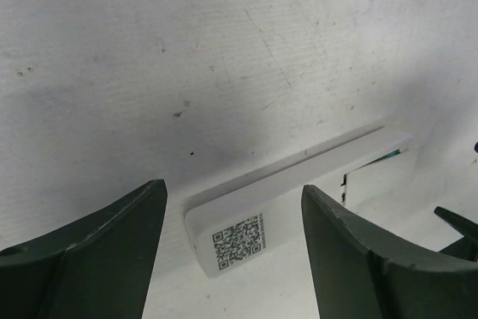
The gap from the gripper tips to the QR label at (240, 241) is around 0.039 metres.
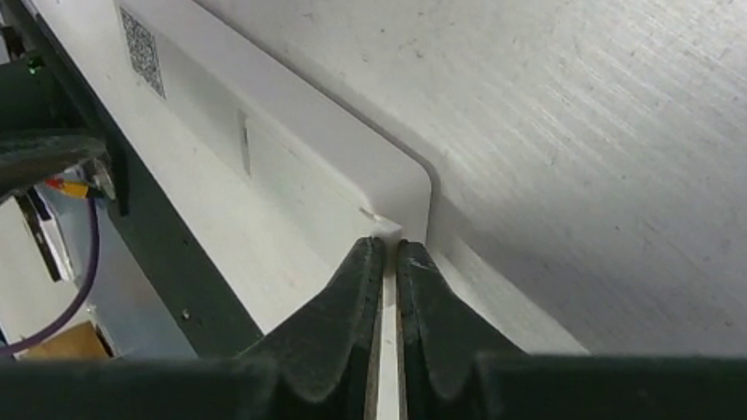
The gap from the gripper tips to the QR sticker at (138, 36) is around 0.128 metres.
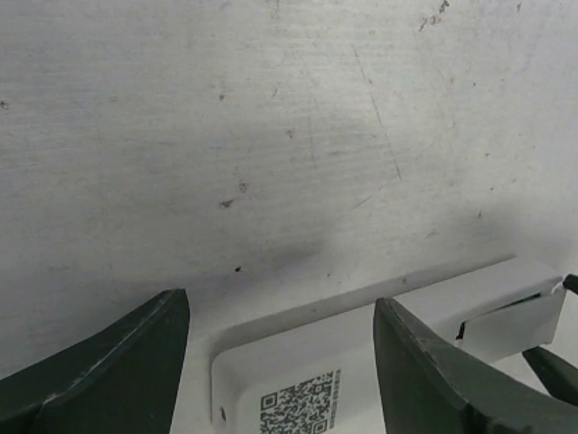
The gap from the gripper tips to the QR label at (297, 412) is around 0.040 metres.
